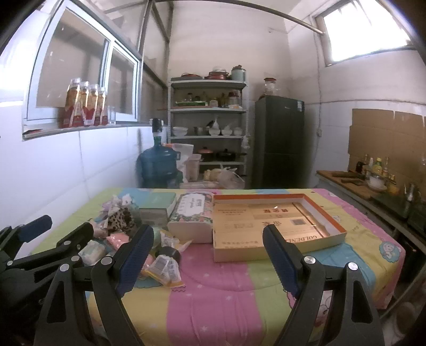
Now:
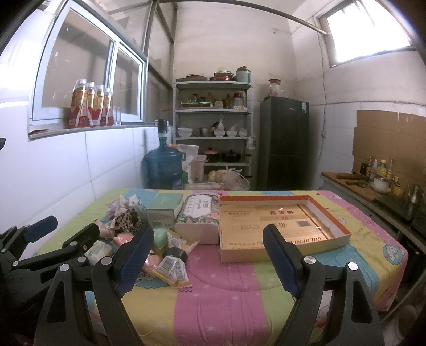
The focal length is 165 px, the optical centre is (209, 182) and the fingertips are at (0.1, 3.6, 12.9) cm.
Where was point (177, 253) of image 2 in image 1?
[169, 252]
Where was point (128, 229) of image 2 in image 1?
[121, 229]
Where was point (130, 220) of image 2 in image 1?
[123, 219]
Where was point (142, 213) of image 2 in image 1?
[135, 212]
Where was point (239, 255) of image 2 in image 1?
[232, 254]
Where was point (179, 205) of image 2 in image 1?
[172, 204]
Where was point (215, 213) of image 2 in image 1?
[208, 212]
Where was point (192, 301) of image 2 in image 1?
[185, 301]
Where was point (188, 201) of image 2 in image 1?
[181, 200]
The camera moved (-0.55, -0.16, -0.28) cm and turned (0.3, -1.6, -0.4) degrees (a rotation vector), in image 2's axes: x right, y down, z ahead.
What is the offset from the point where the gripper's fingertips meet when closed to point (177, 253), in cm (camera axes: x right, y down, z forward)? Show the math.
In image 1: (169, 252)
Lens distortion: small
Without the rotation = (169, 252) rotated by (-0.3, 1.6, 0.4) degrees = (173, 252)
Shift in x = 173 - 177 = -4 px, too small to triangulate
Depth by eye ~ 25.0 cm
Right of the camera ~ -5.4 cm
Down from the camera ~ 11.7 cm
From the fingertips = (right, down, depth) - fingertips = (-5.4, 11.7, 25.0) - (0.1, 3.6, 12.9) = (-5.5, 8.1, 12.1) cm
Between the fingers? no
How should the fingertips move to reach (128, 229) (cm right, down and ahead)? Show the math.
In image 1: (121, 229)
Lens distortion: too large to triangulate
Depth by eye ~ 28.0 cm
Right of the camera ~ -15.6 cm
Down from the camera ~ 9.1 cm
From the fingertips = (right, down, depth) - fingertips = (-15.6, 9.1, 28.0) - (0.1, 3.6, 12.9) = (-15.7, 5.5, 15.1) cm
Between the fingers? no
